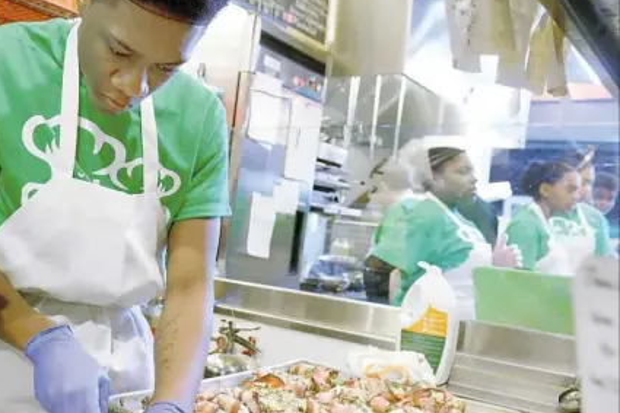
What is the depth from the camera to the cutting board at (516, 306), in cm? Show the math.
Edge pixels: (474, 291), (573, 307)
Actual size across the view ≈ 25.8 cm
Size in pixels = sqrt((573 - 474)^2 + (307 - 291)^2) = 100 px
Focal length ≈ 700 px
Depth = focal length * actual size / size in pixels = 700 * 25.8 / 100 = 180.6 cm
